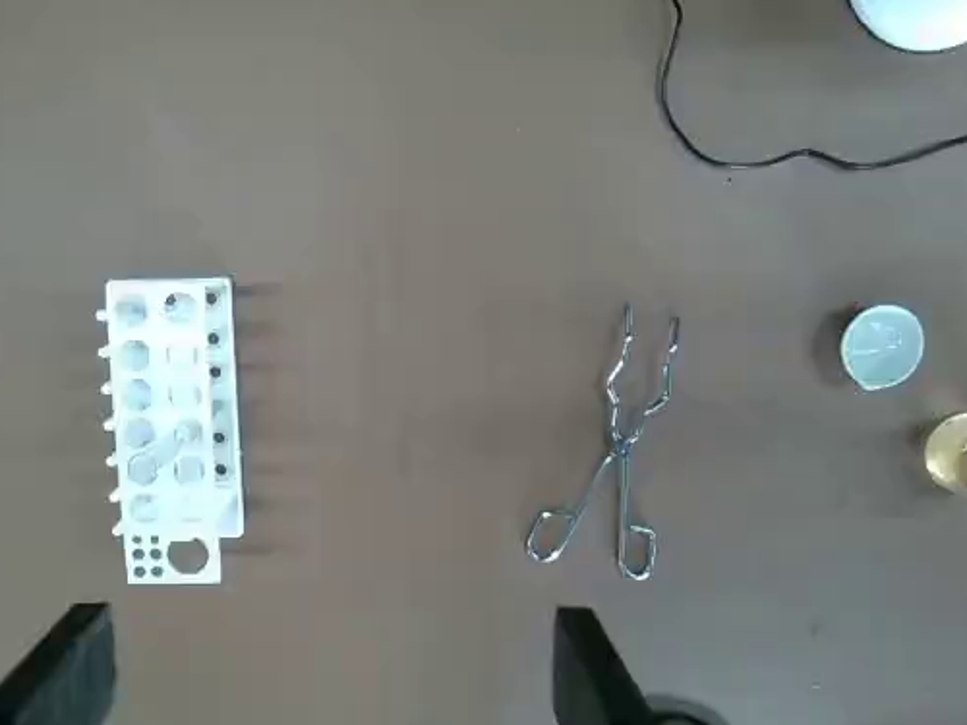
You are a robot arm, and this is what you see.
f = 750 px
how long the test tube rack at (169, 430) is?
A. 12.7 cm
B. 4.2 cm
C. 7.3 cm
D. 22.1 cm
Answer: D
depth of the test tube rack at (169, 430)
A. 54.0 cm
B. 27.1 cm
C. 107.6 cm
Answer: A
